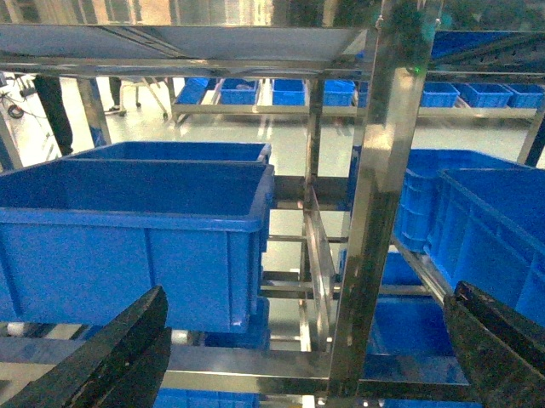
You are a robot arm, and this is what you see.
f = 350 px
Q1. Estimate the left/right move needed to align the gripper with the blue box at x=97, y=231.
A1. 22.9cm to the left

Q2. What forward advance puts the fingertips level with the blue box at x=97, y=231?
A2. 27.4cm

